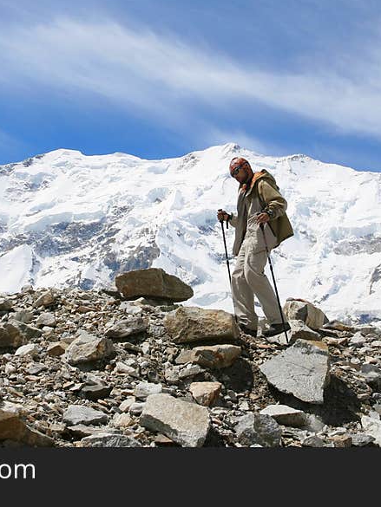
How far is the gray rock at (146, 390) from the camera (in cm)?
854.3
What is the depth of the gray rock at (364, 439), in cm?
762.9
